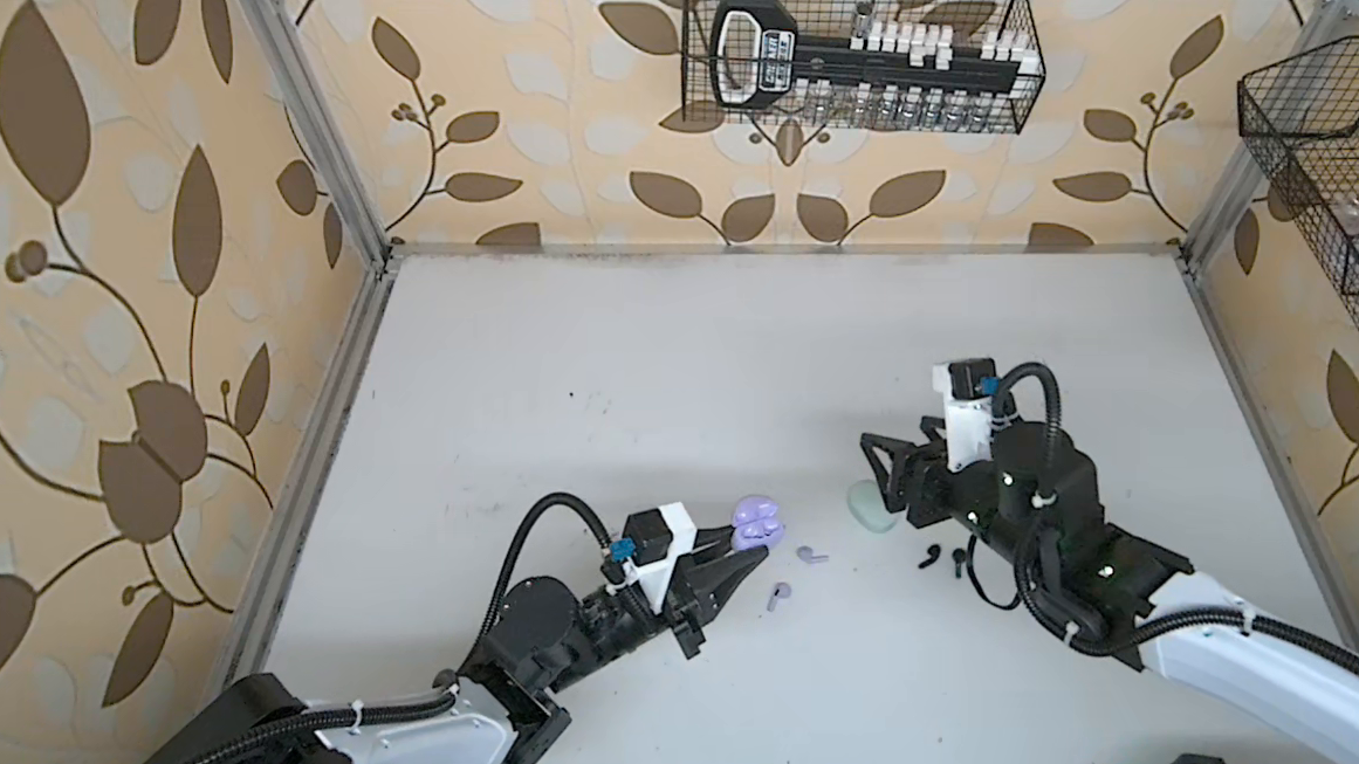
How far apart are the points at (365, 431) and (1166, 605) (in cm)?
89.1
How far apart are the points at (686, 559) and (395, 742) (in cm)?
22.6
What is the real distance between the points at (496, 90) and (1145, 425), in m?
0.889
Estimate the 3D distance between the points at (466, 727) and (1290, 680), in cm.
51.6
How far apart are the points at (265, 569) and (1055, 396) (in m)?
0.878
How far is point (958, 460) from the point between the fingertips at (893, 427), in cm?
10.4
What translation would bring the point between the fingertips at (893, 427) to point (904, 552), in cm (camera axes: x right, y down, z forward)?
3.5, 15.0, 12.8
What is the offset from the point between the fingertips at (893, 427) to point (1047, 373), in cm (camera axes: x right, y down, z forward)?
6.4, -6.0, -22.0
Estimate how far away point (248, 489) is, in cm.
97.5
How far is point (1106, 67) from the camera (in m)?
1.038
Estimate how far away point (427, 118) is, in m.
1.098
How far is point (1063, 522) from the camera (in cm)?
60.1
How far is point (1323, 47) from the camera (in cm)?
83.2
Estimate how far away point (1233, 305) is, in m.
1.209
